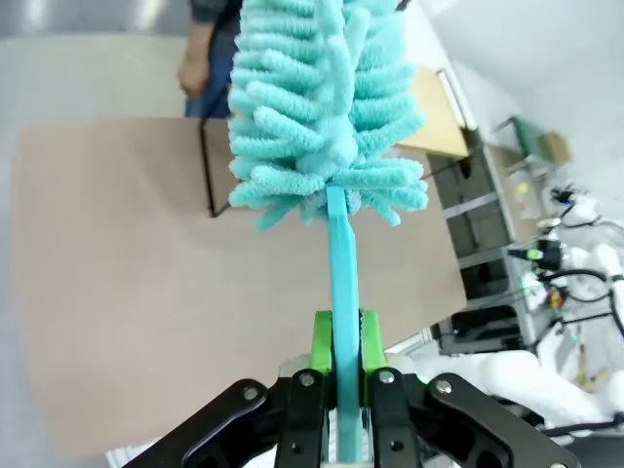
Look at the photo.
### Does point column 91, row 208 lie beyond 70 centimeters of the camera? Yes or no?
No

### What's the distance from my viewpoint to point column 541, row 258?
About 84.6 centimeters

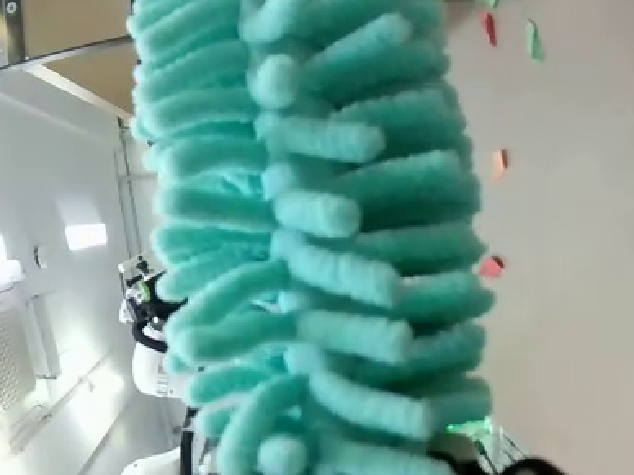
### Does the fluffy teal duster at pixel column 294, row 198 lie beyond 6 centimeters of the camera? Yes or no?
Yes

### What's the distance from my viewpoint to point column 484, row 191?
About 50.7 centimeters

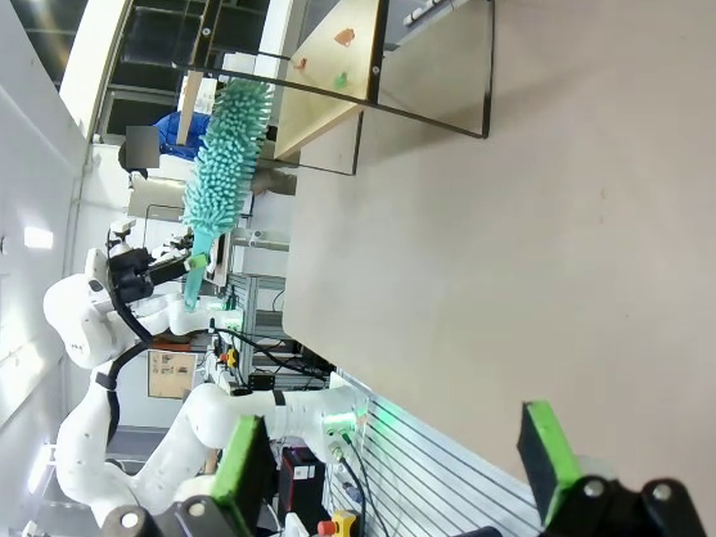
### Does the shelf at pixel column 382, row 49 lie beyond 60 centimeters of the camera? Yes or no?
No

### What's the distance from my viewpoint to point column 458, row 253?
About 56.2 centimeters

